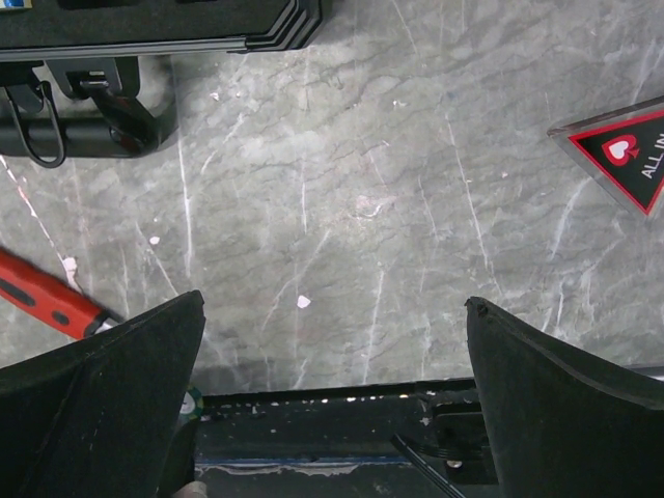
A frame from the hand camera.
1. camera to the spot at pixel x=326, y=423 distance pls
Answer in m. Reply in plain English.
That's 0.338 meters.
2. The spot at pixel x=1, y=337 or the spot at pixel x=406, y=297: which one is nearer the camera? Reply in plain English.
The spot at pixel x=406, y=297 is closer to the camera.
3. The spot at pixel x=22, y=304 closer than the spot at pixel x=469, y=141? Reply YES or NO.
NO
4. how far away is the spot at pixel x=469, y=141 from the spot at pixel x=1, y=337
Answer in m. Reply in plain English.
Looks like 0.406 meters.
